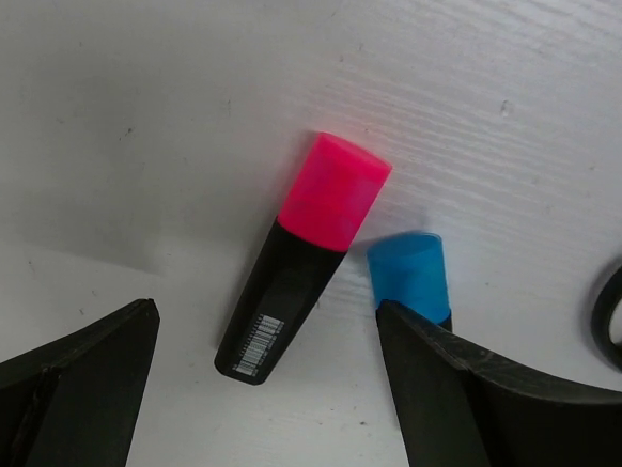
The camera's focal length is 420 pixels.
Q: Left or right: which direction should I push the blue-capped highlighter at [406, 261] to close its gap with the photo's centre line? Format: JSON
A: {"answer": "left"}
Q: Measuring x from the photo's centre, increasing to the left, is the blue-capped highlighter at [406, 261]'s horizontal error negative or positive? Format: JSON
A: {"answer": "negative"}
